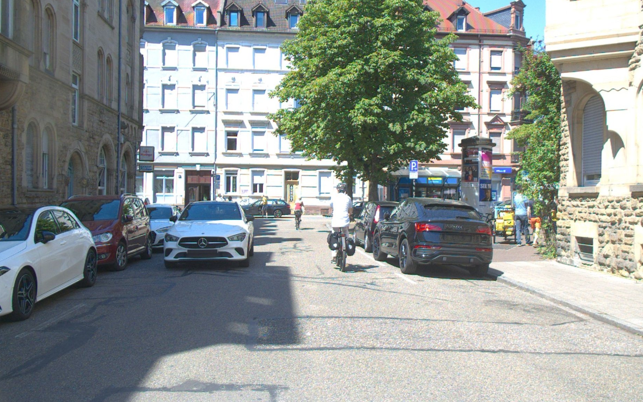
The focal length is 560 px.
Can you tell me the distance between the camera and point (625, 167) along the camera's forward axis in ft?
37.8

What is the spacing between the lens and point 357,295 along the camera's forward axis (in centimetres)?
873

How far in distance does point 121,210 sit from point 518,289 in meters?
8.51

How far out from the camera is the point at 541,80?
14458 mm

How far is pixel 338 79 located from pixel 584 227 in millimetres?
10796

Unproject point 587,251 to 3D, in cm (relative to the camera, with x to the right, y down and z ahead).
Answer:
(625, 113, 1312)

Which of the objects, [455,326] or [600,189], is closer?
[455,326]

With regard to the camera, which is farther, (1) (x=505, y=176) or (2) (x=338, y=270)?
(1) (x=505, y=176)

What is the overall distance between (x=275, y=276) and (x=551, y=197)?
864cm

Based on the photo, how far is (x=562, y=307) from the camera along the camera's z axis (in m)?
8.81

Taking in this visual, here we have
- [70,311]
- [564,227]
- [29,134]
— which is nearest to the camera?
[70,311]

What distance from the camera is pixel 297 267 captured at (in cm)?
1255

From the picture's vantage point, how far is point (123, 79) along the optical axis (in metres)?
28.1

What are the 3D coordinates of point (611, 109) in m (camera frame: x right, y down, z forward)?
(6.00, -1.80, 11.50)

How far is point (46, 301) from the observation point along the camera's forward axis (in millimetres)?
8420

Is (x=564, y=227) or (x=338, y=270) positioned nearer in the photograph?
(x=338, y=270)

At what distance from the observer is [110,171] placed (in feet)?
87.9

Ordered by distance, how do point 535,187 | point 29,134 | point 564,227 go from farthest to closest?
point 29,134 > point 535,187 > point 564,227

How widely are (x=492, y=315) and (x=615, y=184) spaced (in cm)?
579

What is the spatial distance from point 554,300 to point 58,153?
17591mm

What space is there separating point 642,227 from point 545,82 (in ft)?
16.4

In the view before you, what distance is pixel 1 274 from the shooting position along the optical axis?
271 inches

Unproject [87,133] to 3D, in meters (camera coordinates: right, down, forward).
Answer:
(-9.59, -2.65, 23.18)
